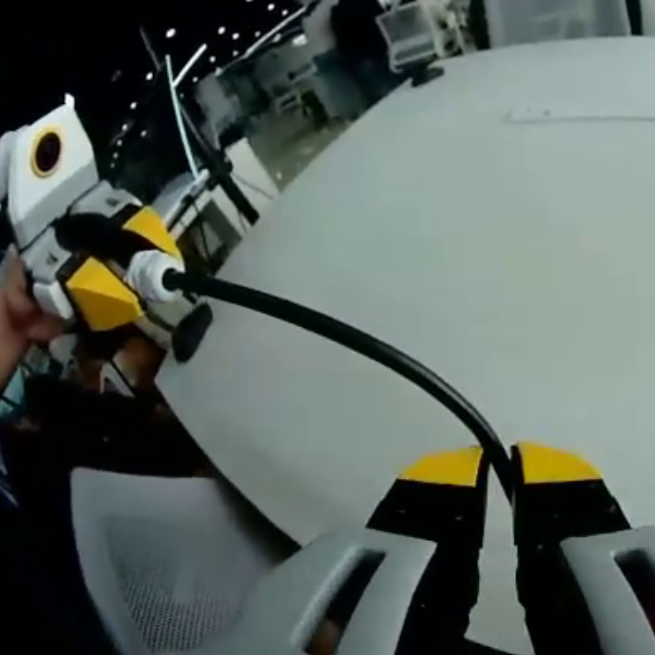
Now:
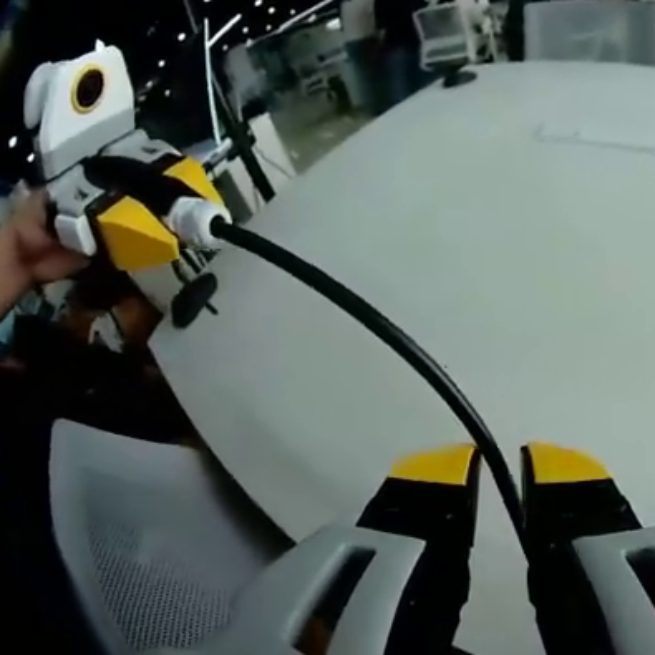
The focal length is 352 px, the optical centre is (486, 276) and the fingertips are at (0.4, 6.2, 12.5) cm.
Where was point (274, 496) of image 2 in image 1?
[289, 515]
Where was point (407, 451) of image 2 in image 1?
[418, 454]
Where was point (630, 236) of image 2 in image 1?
[611, 208]
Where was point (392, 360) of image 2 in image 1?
[387, 375]
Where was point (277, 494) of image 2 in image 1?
[291, 513]
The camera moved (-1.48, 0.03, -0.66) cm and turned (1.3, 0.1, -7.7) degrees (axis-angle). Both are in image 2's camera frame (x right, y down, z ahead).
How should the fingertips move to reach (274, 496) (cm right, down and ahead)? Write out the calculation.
Same point in image 1: (289, 515)
Lens distortion: too large to triangulate
Depth by eye ≈ 19.5 cm
Right of the camera ≈ -16.4 cm
Down from the camera ≈ 17.0 cm
Offset = (right, down, depth) − fingertips = (-16.4, 17.0, 19.5) − (0.4, 6.2, 12.5) = (-16.8, 10.8, 7.0) cm
Between the fingers? no
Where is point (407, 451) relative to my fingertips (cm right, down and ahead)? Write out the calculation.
Same point in image 1: (418, 454)
Lens distortion: too large to triangulate
Depth by eye ≈ 21.7 cm
Right of the camera ≈ -5.5 cm
Down from the camera ≈ 12.1 cm
Offset = (right, down, depth) − fingertips = (-5.5, 12.1, 21.7) − (0.4, 6.2, 12.5) = (-5.9, 5.9, 9.2) cm
Between the fingers? no
